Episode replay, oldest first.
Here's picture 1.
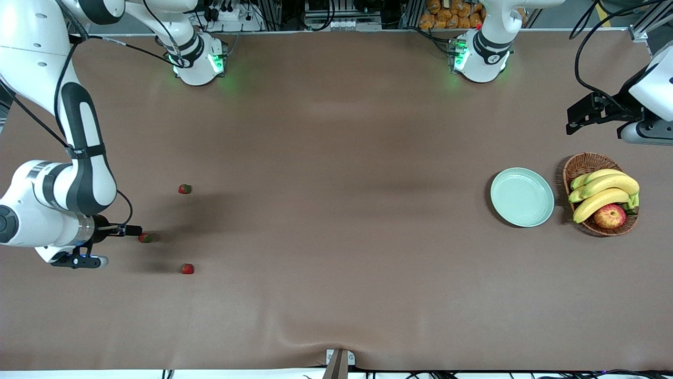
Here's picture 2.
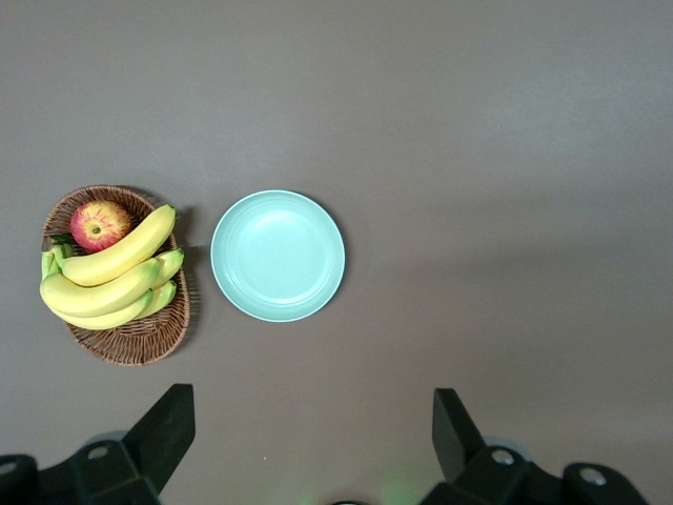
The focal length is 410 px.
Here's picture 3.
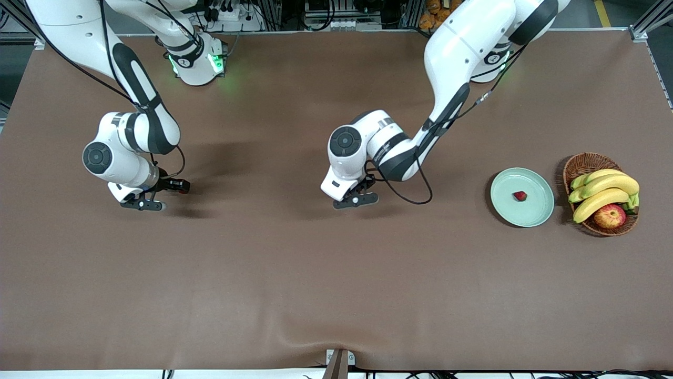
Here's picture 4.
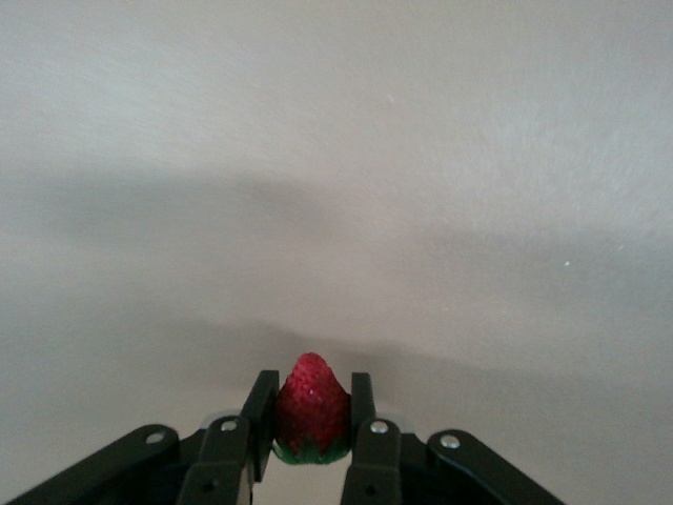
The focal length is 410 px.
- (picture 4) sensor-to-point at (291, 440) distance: 13.2 centimetres
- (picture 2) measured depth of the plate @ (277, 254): 62.0 centimetres
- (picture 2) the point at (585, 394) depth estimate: 65.5 centimetres
